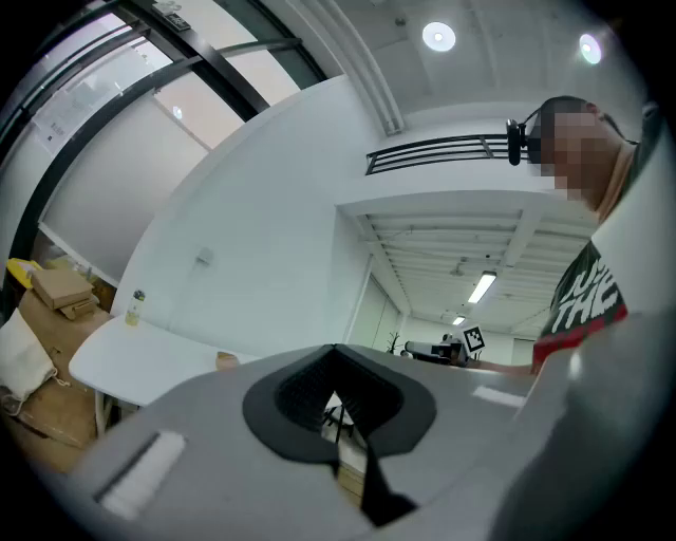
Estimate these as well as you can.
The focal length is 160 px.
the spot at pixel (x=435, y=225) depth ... 179.0 cm.
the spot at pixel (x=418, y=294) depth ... 405.6 cm.
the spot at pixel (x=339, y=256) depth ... 189.2 cm.
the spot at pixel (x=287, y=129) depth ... 111.1 cm.
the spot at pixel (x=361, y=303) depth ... 293.9 cm.
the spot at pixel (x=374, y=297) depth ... 339.2 cm.
